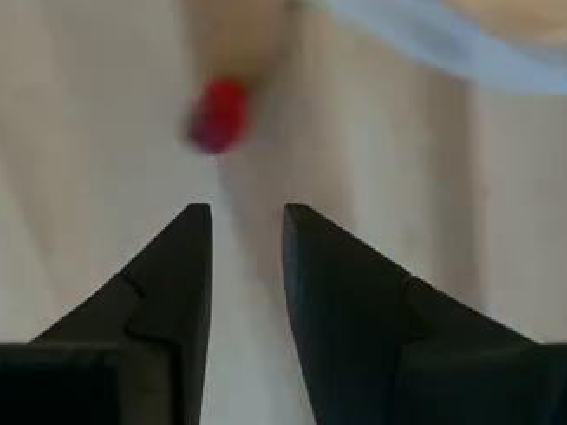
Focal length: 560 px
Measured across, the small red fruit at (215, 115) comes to 0.017m.
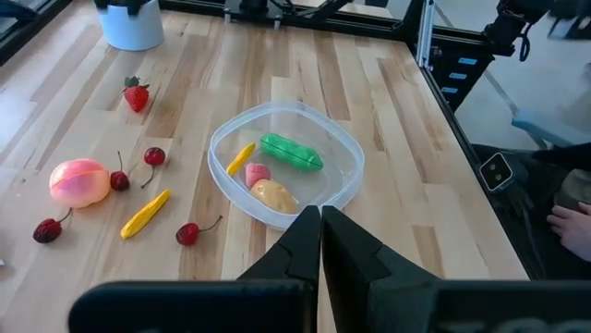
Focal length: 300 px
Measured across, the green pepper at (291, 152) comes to 0.033m.
